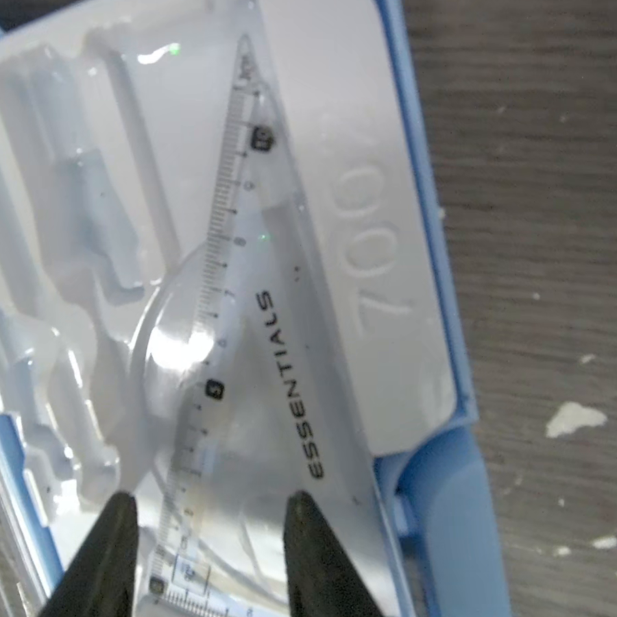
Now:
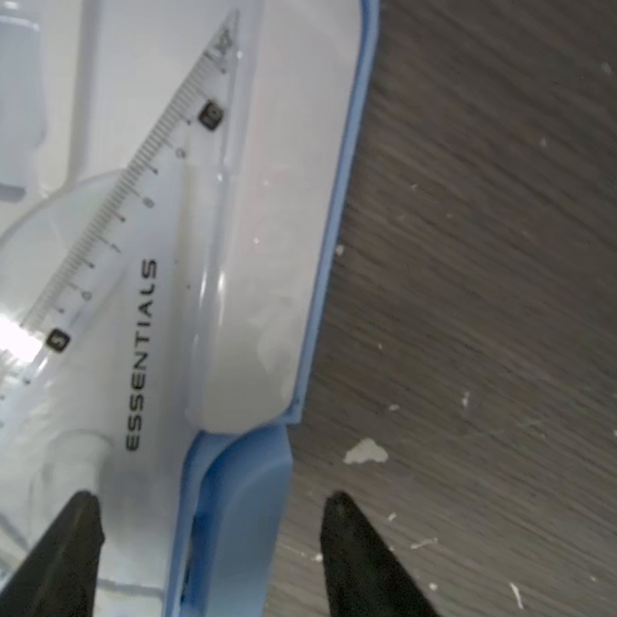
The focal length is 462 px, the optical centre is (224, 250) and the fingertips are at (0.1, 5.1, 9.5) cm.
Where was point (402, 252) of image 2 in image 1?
[519, 184]
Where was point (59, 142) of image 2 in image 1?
[150, 241]
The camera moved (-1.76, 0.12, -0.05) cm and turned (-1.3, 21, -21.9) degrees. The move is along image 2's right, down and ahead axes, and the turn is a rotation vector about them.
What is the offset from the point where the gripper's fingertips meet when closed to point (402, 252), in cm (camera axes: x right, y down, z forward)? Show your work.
Same point in image 1: (519, 184)
Lens distortion: small
Without the rotation = (519, 184) rotated by (1.3, -21, 21.9) degrees = (326, 253)
Shift in x = 326 - 402 = -76 px
Pixels from centre = 326 - 224 = 102 px
Depth = (focal length * move right - pixels from centre * move ahead) / shift = (462 * (-1.76) - 102 * (-0.05)) / (-76) = (-813.12 - (-5.1)) / (-76) = -808.02 / (-76) = 10.6 cm
Right of the camera = (x - centre x) * depth / focal length = (402 - 224) * 10.6 / 462 = 4.1 cm
Down from the camera = (y - centre y) * depth / focal length = (252 - 250) * 10.6 / 462 = 0.0 cm
Offset = (right, down, depth) - fingertips = (4.1, 0.0, 10.6) - (0.1, 5.1, 9.5) = (4.0, -5.1, 1.1) cm
Would the fingertips close on that exact spot? no
